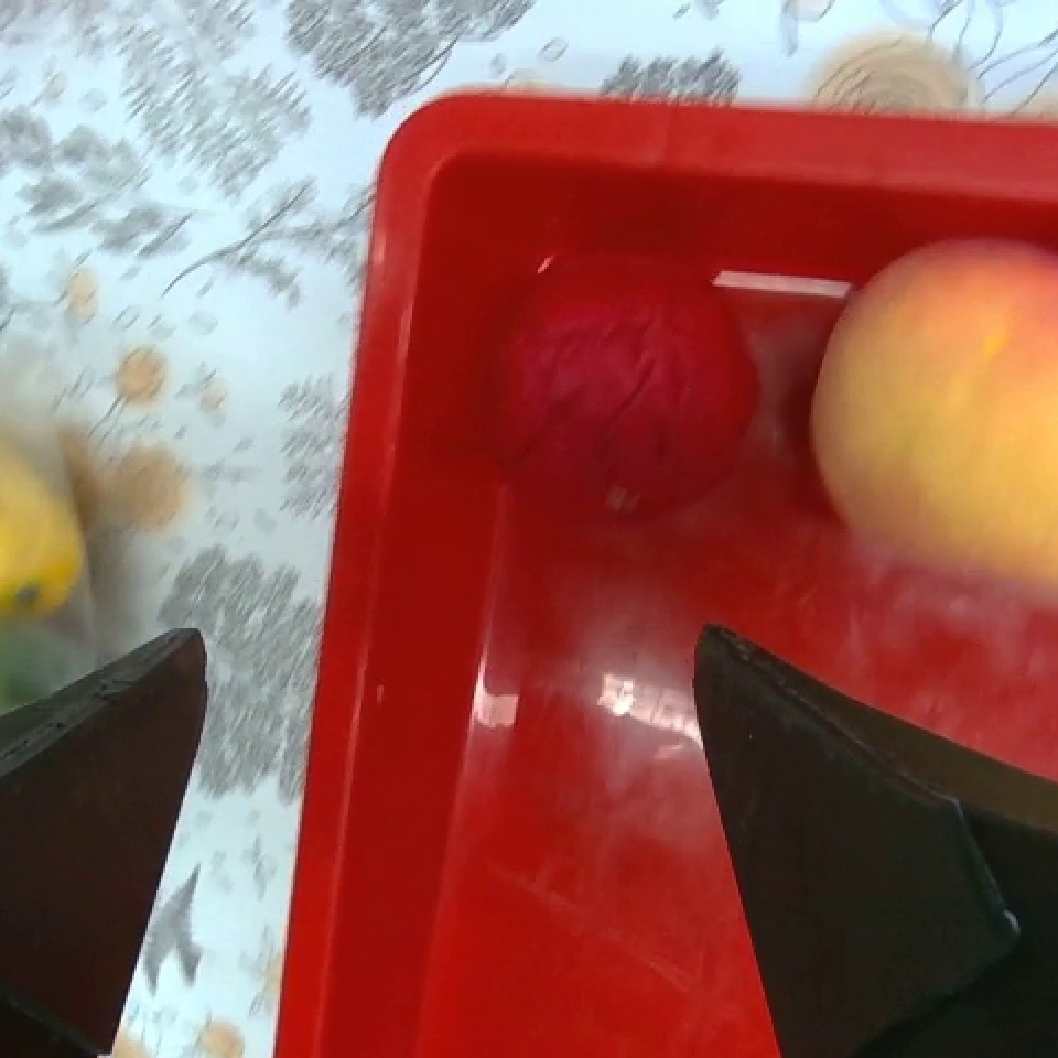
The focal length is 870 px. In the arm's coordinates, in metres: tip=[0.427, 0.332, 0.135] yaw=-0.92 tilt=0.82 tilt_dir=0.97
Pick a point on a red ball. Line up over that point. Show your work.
Red ball: at (624, 369)
Going straight down, the gripper lands at: (575, 565)
Error right in the picture ~ 0.023 m
Error up in the picture ~ 0.052 m
Picture right, in the arm's axes = (cos(yaw), sin(yaw)) = (cos(-0.92), sin(-0.92)) = (0.606, -0.796)
Picture up, in the arm's axes = (-sin(yaw), cos(yaw)) = (0.796, 0.606)
Move = error right * picture right + error up * picture up = 0.023 * (0.606, -0.796) + 0.052 * (0.796, 0.606) = (0.055, 0.013) m
Target = tip + move = (0.427, 0.332) + (0.055, 0.013) = (0.482, 0.345) m
Distance to move = sqrt(0.055**2 + 0.013**2) = 0.057 m
Lined up before the move (within 0.02 m)? 0.057 >= 0.02, so no
